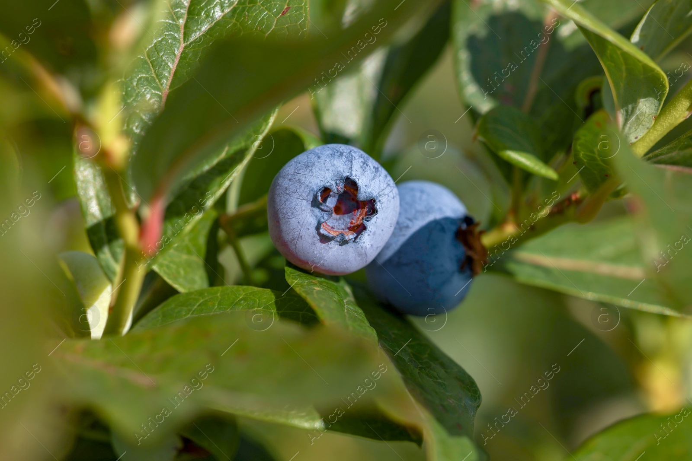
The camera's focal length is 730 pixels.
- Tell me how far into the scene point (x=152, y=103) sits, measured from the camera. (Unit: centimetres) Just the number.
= 8.3
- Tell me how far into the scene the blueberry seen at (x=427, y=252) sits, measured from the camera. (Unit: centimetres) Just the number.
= 9.0
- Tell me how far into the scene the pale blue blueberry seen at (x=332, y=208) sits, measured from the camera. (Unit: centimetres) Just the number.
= 8.0
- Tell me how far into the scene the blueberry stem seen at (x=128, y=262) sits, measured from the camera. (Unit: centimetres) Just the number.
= 7.8
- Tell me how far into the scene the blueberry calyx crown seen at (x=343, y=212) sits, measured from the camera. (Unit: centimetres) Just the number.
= 8.1
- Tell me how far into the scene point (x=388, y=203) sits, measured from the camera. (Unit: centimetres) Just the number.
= 8.1
